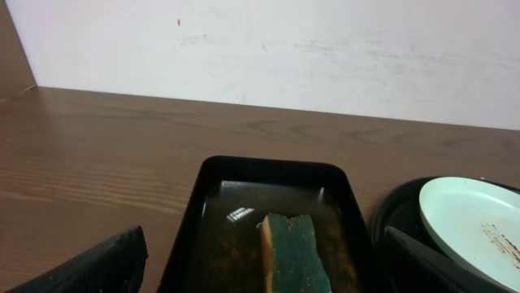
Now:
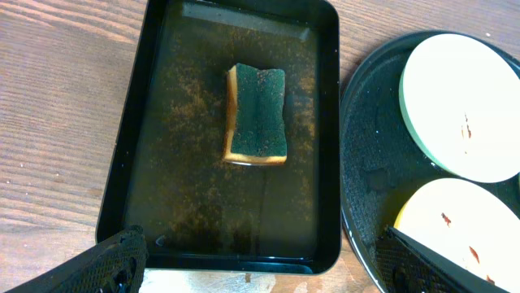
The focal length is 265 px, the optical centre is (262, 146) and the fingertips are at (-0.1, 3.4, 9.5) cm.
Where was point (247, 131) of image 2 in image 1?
[285, 270]
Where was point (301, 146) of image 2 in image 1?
[345, 290]
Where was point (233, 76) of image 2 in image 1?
[266, 224]
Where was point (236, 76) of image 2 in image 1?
[268, 223]
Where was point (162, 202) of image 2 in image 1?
out of view
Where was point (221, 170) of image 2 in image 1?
out of view
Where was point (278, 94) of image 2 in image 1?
[309, 234]
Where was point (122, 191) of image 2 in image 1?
out of view
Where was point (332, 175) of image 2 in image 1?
out of view
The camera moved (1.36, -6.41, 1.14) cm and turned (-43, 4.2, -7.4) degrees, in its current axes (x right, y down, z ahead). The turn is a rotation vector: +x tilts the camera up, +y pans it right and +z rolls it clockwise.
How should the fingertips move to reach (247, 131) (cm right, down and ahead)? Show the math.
In image 1: (285, 270)
Lens distortion: small
With the camera's turn undone = (285, 270) rotated by (43, -4.2, 7.4) degrees = (262, 61)
Parallax in y = 61 - 131 = -70 px
Pixels from centre = 61 - 146 = -85 px
Depth = (focal length · move down - pixels from centre · move ahead) / parallax = (265 · (-6.41) - (-85) · 1.14) / (-70) = (-1698.65 - (-96.9)) / (-70) = -1601.75 / (-70) = 22.9 cm
Right of the camera = (x - centre x) · depth / focal length = (247 - 262) · 22.9 / 265 = -1.3 cm
Down from the camera = (y - centre y) · depth / focal length = (131 - 146) · 22.9 / 265 = -1.3 cm
From the fingertips = (right, down, depth) - fingertips = (-1.3, -1.3, 22.9) - (-0.1, 3.4, 9.5) = (-1.2, -4.7, 13.4) cm
Would closing now pinch that exact spot? no
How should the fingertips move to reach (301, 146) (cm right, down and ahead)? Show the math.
In image 1: (345, 290)
Lens distortion: small
With the camera's turn undone = (345, 290) rotated by (43, -4.2, 7.4) degrees = (312, 85)
Parallax in y = 85 - 146 = -61 px
Pixels from centre = 85 - 146 = -61 px
Depth = (focal length · move down - pixels from centre · move ahead) / parallax = (265 · (-6.41) - (-61) · 1.14) / (-61) = (-1698.65 - (-69.54)) / (-61) = -1629.11 / (-61) = 26.7 cm
Right of the camera = (x - centre x) · depth / focal length = (301 - 262) · 26.7 / 265 = 3.9 cm
Down from the camera = (y - centre y) · depth / focal length = (146 - 146) · 26.7 / 265 = 0.0 cm
From the fingertips = (right, down, depth) - fingertips = (3.9, 0.0, 26.7) - (-0.1, 3.4, 9.5) = (4.0, -3.4, 17.2) cm
Would closing now pinch that exact spot? no
